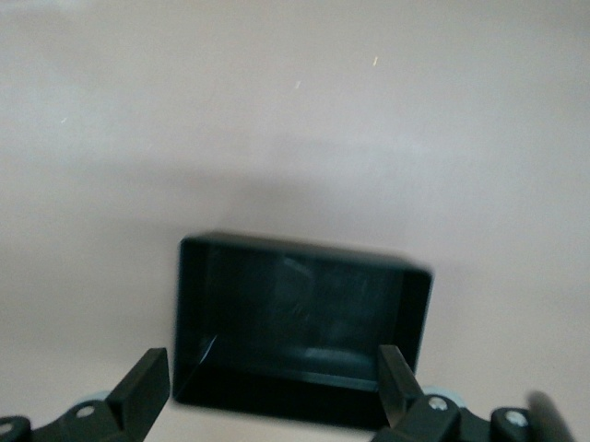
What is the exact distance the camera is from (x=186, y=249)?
52.3 cm

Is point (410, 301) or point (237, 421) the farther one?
point (237, 421)

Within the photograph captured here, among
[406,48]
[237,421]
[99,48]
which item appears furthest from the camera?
[237,421]

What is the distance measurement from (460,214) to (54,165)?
24.49 inches

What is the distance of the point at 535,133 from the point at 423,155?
15.5 cm

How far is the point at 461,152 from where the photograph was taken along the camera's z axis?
0.505 metres

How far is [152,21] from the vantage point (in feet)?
1.668

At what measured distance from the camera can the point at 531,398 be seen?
0.552 metres

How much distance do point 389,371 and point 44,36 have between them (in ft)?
2.149

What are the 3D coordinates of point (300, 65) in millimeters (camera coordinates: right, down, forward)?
(5, -222, 503)

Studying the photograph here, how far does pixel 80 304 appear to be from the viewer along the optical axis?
1.918 ft

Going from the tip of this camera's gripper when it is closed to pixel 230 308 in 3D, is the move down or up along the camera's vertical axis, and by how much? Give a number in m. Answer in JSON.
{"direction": "down", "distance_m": 0.071}

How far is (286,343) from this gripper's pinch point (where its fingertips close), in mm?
396

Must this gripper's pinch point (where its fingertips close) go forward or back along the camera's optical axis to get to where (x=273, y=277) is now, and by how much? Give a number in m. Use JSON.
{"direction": "forward", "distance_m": 0.362}

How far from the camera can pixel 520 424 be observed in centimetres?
9.1

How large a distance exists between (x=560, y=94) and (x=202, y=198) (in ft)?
1.725

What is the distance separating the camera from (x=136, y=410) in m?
0.119

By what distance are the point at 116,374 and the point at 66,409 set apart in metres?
0.118

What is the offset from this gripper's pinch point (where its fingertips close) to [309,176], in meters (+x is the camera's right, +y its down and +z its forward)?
(0.028, -0.128, 0.362)

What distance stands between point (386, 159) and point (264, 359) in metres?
0.352

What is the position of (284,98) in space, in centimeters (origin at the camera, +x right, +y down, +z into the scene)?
(-1.9, -17.9, 51.1)

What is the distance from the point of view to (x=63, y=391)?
0.612 meters

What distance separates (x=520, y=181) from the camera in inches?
19.88

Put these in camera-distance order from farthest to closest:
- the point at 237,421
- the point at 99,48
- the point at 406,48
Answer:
the point at 237,421
the point at 99,48
the point at 406,48

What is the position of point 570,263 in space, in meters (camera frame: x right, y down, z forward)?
(0.400, 0.061, 0.518)

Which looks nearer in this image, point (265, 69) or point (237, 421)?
point (265, 69)

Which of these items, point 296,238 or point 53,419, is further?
point 53,419
